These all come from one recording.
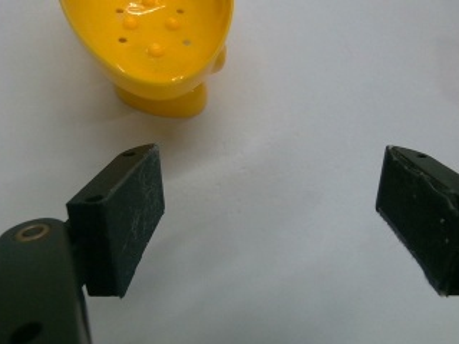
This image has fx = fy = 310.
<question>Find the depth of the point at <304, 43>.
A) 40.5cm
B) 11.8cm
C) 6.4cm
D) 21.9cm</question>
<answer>D</answer>
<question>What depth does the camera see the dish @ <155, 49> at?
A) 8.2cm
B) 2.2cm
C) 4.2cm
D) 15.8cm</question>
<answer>D</answer>
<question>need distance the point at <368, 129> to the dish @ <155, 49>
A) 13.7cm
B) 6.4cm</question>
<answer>A</answer>
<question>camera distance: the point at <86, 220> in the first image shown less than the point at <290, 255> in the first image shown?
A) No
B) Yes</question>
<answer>B</answer>
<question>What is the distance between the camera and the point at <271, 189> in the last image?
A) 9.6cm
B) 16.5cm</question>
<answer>B</answer>
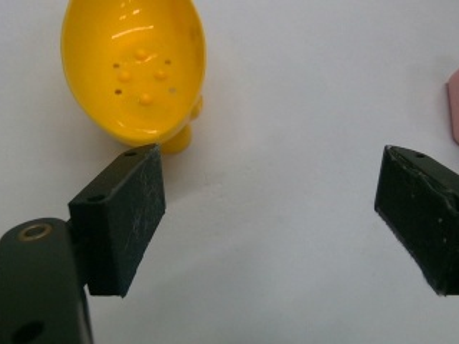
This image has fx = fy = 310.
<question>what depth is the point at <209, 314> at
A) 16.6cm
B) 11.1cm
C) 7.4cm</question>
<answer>A</answer>
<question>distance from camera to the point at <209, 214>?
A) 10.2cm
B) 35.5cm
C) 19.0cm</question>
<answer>C</answer>
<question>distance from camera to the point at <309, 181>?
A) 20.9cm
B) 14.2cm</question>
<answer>A</answer>
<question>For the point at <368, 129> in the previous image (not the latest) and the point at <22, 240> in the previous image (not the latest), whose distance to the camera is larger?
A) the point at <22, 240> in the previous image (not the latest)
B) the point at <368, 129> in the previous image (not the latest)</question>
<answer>B</answer>
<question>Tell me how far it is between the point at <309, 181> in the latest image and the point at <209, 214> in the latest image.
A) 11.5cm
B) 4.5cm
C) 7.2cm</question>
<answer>C</answer>
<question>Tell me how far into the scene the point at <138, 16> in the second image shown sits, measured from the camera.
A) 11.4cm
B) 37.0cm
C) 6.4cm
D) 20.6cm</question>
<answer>D</answer>
